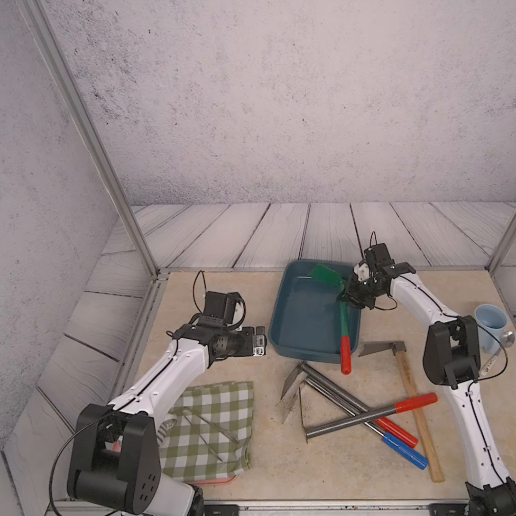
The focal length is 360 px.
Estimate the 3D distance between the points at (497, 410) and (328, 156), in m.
0.799
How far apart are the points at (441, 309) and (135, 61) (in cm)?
85.6
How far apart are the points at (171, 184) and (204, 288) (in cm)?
48.3
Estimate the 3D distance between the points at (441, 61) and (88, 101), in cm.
82.4
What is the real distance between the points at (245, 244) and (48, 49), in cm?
65.9
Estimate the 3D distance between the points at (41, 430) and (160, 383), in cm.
43.8
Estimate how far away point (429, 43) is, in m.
0.775
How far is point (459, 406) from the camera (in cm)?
68.0
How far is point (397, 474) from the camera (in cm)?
81.5
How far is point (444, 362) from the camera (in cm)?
68.0
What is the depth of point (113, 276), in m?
1.043
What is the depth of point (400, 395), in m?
0.939
